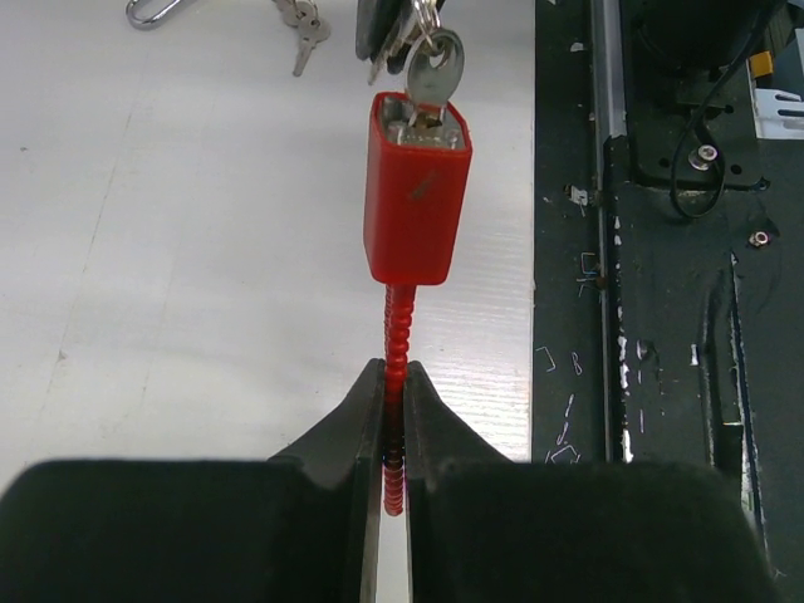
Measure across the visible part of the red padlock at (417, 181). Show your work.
Physical span ≈ 3.4 cm
Edge pixels: (412, 284), (422, 112)
Span in pixels = √((422 − 412)² + (284 − 112)²) = 172 px
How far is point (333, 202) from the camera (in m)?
0.271
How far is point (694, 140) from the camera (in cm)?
27.5
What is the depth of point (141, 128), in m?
0.283
